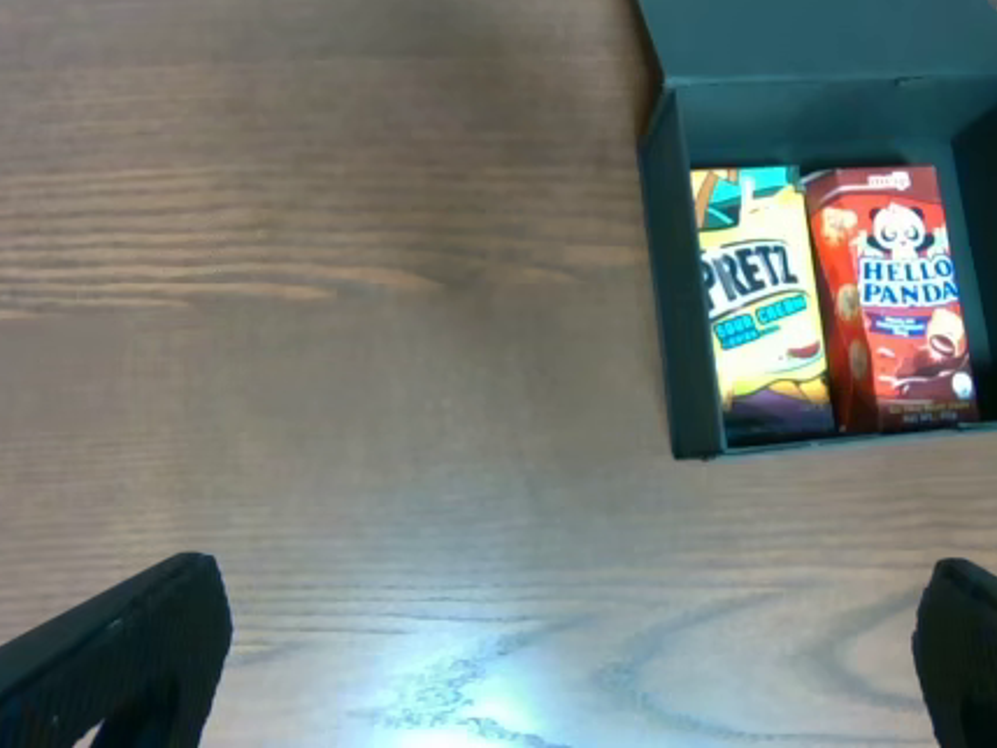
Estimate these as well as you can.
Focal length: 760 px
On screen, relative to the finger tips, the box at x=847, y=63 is higher.
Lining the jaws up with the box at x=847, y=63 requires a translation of 5.6 inches right and 1.0 inches up.
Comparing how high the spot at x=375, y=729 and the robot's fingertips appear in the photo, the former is lower.
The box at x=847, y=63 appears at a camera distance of 15.1 inches.
